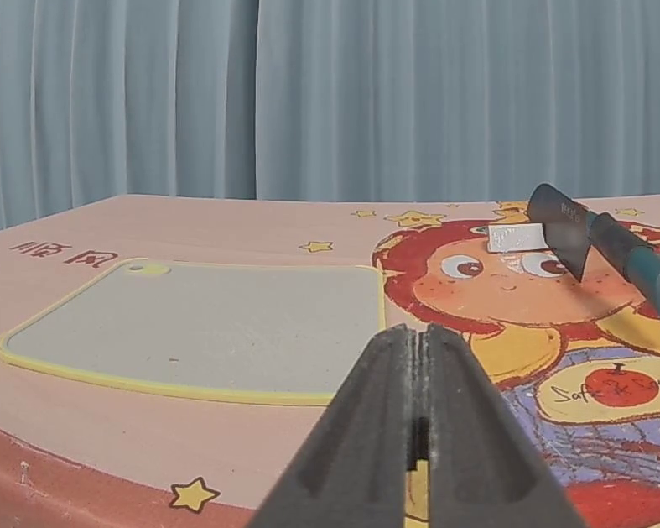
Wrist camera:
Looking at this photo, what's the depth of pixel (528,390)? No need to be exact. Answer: 23 cm
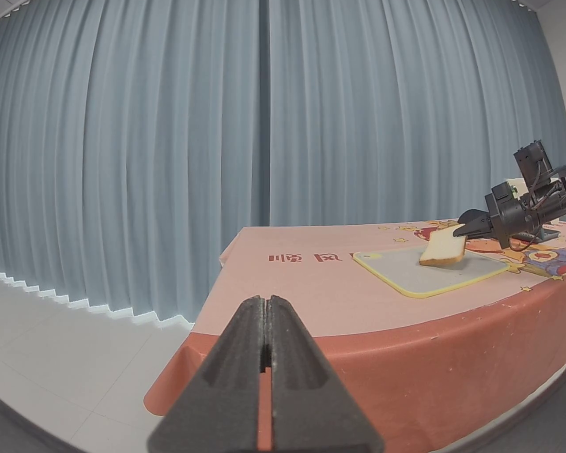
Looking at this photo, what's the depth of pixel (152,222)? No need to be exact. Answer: 120 cm
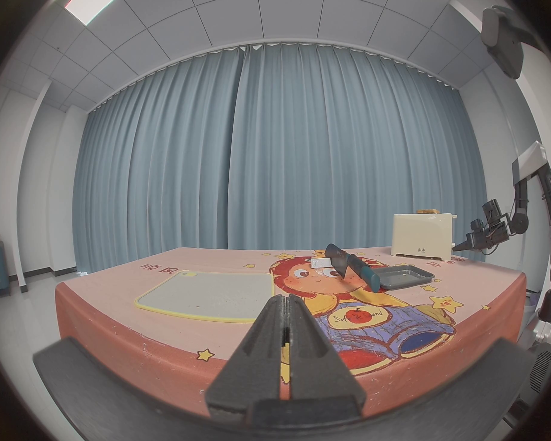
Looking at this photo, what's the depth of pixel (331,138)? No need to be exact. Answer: 111 cm
